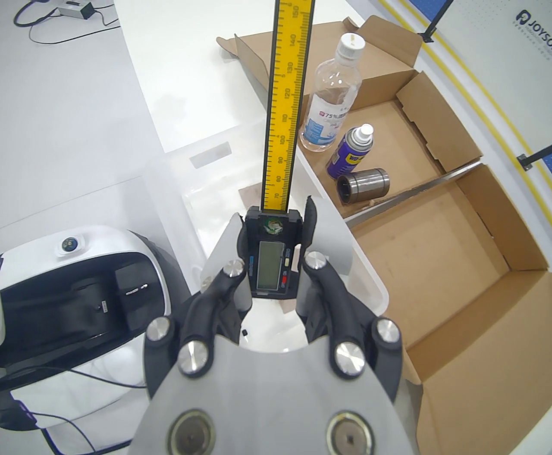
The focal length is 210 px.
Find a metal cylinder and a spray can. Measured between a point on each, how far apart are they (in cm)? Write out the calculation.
Metal cylinder: at (365, 184), depth ≈ 32.9 cm
Spray can: at (349, 151), depth ≈ 30.2 cm
Gap across the image ≈ 5.5 cm
Depth gap = 32.9 − 30.2 = 2.7 cm
Total distance = √(gap across the image² + depth gap²) = √(5.5² + 2.7²) = 6.1 cm
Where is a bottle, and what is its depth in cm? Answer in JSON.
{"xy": [332, 98], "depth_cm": 27.6}
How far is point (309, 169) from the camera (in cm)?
27.6
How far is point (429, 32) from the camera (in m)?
1.819
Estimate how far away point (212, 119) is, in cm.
39.5
